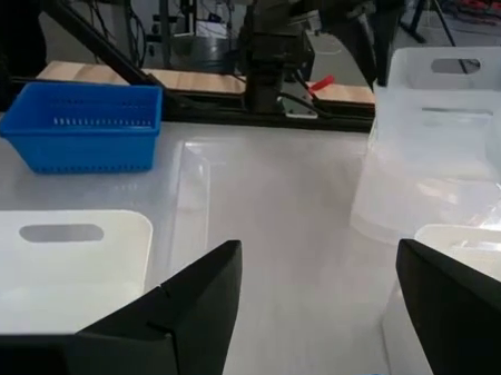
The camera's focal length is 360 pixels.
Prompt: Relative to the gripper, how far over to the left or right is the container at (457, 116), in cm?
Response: 12.7 cm right

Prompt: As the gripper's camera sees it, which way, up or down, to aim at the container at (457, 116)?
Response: up

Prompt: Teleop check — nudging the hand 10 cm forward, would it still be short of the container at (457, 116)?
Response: yes

